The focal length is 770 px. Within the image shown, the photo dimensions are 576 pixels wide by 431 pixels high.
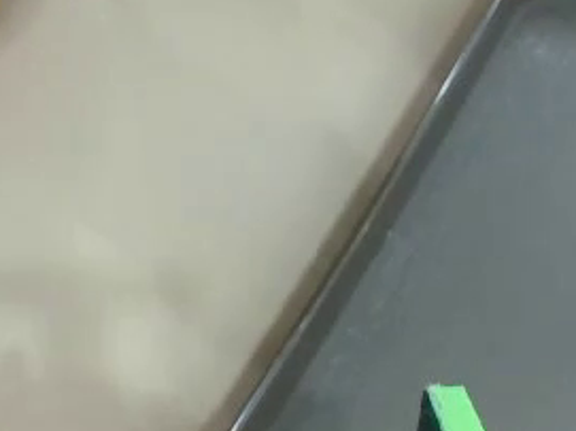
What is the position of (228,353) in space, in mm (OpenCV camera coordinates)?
(-21, 49, 271)

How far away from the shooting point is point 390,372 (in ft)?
0.886

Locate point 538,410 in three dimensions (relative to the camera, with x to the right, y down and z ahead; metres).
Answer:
(0.091, 0.072, 0.268)

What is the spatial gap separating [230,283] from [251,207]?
0.029 m

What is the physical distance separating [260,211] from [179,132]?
0.139 feet

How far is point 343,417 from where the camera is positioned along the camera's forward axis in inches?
10.53

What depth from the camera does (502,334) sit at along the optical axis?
0.273 metres

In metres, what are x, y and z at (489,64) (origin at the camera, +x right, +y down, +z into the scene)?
(0.078, -0.058, 0.289)

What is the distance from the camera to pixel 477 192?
28.2 cm

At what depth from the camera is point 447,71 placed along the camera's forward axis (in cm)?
28.8

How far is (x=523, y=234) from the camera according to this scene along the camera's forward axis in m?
0.280

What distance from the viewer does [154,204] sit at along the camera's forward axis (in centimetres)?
28.1

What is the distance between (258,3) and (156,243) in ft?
0.332

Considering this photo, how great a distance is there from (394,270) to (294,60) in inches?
3.46

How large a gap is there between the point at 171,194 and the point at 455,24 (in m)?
0.129

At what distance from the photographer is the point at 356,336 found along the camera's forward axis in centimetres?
27.3

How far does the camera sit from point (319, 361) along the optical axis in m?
0.271
